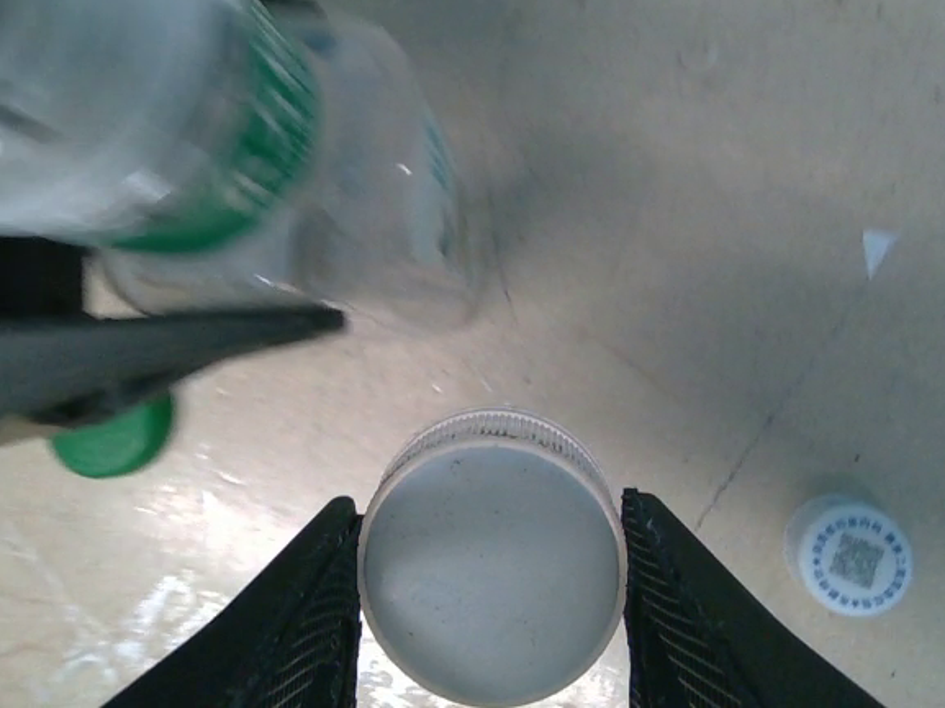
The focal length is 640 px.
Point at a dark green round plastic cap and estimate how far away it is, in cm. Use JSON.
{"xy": [115, 446], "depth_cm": 20.6}
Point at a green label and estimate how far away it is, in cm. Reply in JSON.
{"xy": [267, 158], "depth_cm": 7.8}
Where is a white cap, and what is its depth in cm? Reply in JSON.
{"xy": [850, 556], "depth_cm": 17.1}
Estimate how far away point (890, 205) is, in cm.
18.9
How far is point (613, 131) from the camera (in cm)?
20.1
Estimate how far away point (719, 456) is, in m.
0.188
